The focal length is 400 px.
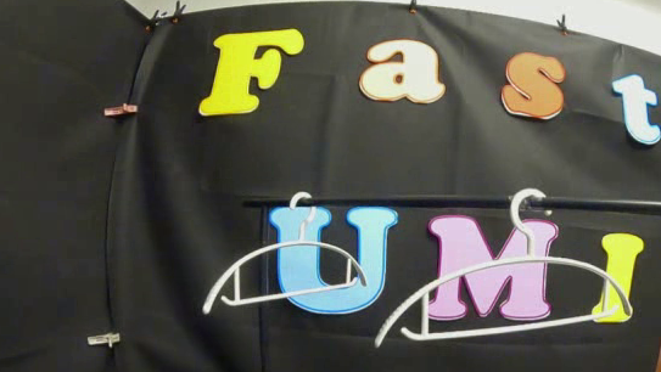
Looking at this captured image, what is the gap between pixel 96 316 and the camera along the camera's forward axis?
90.7cm

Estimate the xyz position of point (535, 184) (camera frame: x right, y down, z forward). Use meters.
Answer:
(0.559, -0.023, 0.972)

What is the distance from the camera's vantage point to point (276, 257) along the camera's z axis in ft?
3.217

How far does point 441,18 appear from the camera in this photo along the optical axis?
1.102 m

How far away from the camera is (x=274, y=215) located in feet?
3.297

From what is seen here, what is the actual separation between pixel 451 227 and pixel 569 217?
12.63 inches

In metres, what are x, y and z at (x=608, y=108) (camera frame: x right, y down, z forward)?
(0.834, -0.323, 0.974)

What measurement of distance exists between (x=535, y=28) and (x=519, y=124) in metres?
0.422

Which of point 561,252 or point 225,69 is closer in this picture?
point 561,252

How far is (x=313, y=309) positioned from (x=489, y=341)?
0.464 meters

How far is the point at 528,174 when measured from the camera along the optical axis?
38.60 inches

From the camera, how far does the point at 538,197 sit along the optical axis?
1.401ft

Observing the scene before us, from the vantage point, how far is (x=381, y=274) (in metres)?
0.935

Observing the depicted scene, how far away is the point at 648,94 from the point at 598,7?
0.473 metres

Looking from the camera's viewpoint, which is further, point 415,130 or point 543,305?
point 415,130

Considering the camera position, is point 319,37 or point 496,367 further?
point 319,37

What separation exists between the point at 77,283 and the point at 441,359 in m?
1.005

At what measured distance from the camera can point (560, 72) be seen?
1.017 meters

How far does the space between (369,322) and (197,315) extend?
48.2 centimetres

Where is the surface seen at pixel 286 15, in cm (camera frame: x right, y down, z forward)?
(-16.4, -62.8, 114.1)

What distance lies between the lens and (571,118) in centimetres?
99.3
